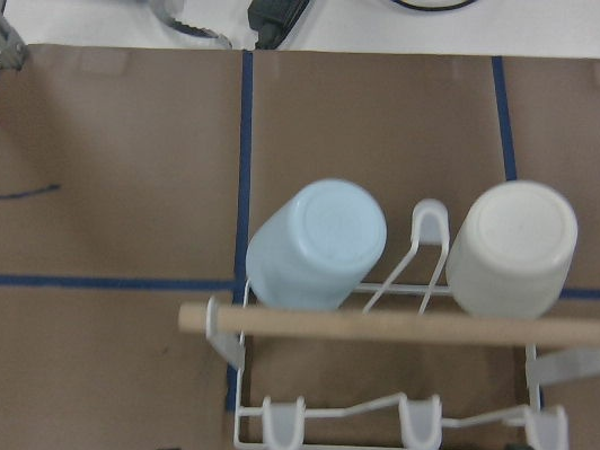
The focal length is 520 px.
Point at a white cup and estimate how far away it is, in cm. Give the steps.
Pixel: (513, 248)
Opposite edges: (459, 233), (568, 269)
Span in the image = √((568 − 459)² + (269 − 233)²) = 115 px
Real span ≈ 6.4 cm
Distance = focal length × real span ÷ span in the image = 520 × 6.4 ÷ 115 = 28.9 cm
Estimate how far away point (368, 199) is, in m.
0.299
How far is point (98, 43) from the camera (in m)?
0.592
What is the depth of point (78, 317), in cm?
43.0
